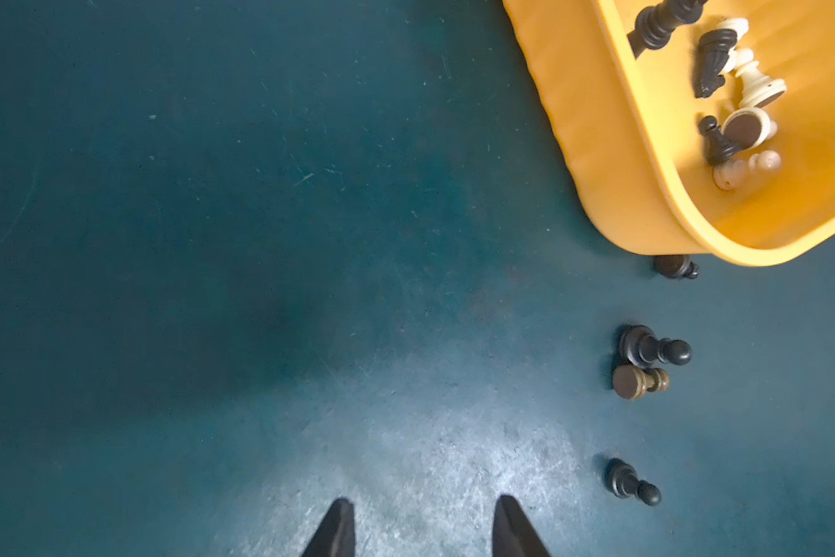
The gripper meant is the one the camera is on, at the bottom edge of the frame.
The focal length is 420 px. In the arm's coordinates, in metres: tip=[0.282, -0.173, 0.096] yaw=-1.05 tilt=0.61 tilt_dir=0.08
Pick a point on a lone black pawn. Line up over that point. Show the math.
Lone black pawn: at (632, 481)
Where the gripper would land: (364, 437)
Error right in the image: about 0.128 m
Error up in the image: about -0.026 m
Image right, in the arm's axes = (cos(yaw), sin(yaw)) = (cos(-1.05), sin(-1.05)) = (0.498, -0.867)
Image up, in the arm's axes = (-sin(yaw), cos(yaw)) = (0.867, 0.498)
Move = error right * image right + error up * image up = 0.128 * (0.498, -0.867) + (-0.026) * (0.867, 0.498) = (0.041, -0.124) m
Target = tip + move = (0.282, -0.173) + (0.041, -0.124) = (0.323, -0.297) m
Length of the move = sqrt(0.041^2 + (-0.124)^2) = 0.131 m
Already lined up (within 0.02 m)? 0.131 >= 0.02, so no
